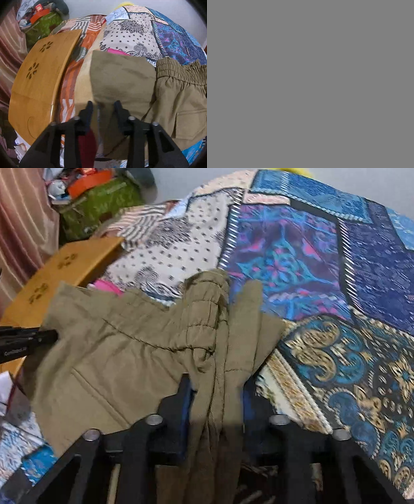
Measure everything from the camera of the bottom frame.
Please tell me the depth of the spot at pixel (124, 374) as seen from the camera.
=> ~14.6 centimeters
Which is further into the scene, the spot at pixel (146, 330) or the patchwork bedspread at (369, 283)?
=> the patchwork bedspread at (369, 283)
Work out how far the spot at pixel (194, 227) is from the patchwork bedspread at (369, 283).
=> ~31.0 centimeters
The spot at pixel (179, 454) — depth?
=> ~6.7 centimeters
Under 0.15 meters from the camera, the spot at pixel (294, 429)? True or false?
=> true
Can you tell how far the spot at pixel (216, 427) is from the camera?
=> ~9.8 centimeters
